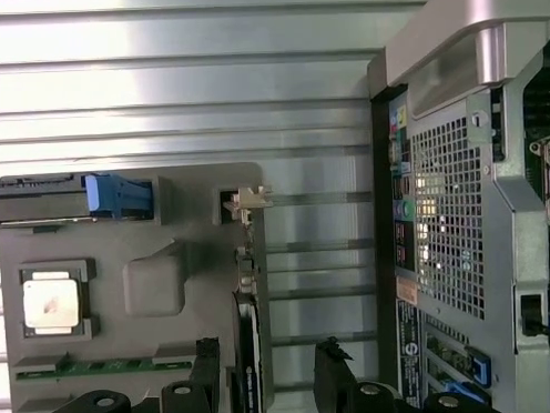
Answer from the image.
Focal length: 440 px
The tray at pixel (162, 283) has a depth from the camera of 22 cm.
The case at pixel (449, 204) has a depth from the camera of 27 cm.
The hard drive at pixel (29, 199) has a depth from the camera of 20 cm.
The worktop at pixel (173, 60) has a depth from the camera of 36 cm.
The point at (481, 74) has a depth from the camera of 22 cm.
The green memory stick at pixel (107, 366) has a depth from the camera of 33 cm.
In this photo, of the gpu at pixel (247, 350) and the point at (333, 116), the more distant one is the point at (333, 116).
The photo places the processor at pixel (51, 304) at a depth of 32 cm.
